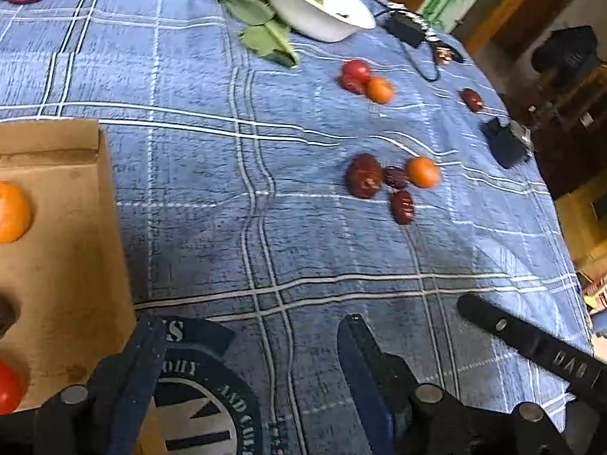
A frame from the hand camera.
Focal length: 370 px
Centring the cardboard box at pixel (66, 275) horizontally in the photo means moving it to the right.
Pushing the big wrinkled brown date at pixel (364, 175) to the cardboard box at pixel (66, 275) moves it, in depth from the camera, closer
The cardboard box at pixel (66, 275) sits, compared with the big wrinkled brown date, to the left in the photo.
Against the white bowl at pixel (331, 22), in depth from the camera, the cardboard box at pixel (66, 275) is closer.
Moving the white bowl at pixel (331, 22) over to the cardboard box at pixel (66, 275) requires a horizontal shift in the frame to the left.
